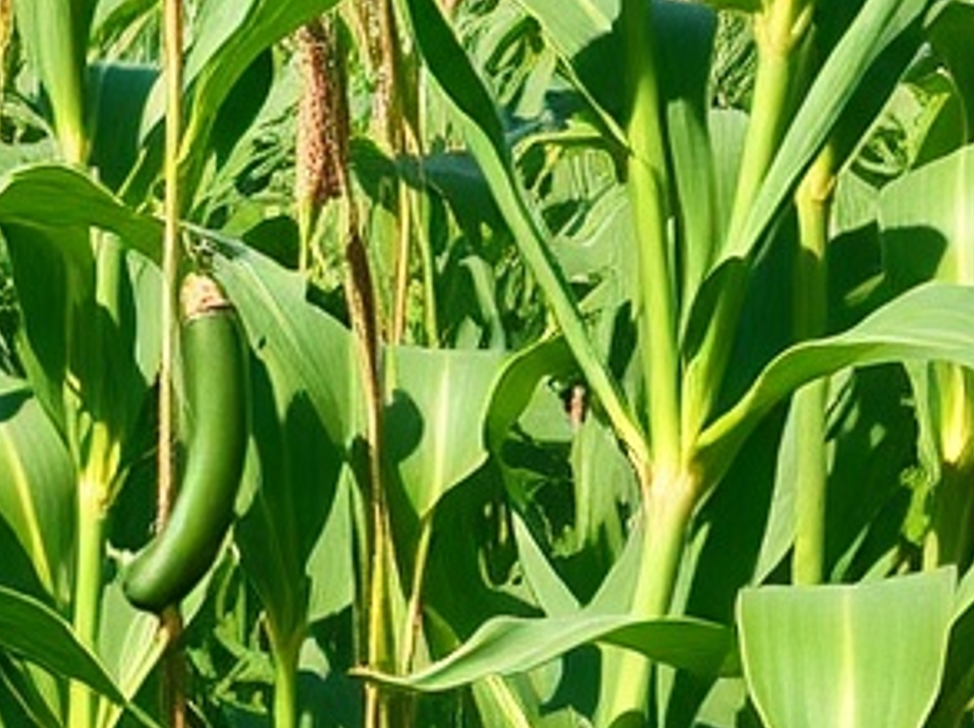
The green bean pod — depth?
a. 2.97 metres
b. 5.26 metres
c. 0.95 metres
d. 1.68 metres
d. 1.68 metres

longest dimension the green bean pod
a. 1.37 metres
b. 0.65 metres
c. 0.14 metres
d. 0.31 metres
c. 0.14 metres

